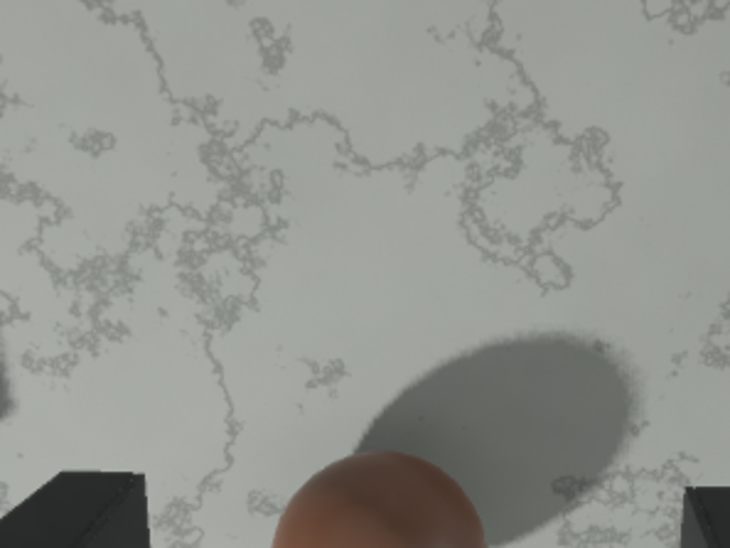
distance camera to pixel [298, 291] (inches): 10.9
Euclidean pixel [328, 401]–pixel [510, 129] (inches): 3.6
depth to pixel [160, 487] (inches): 11.6
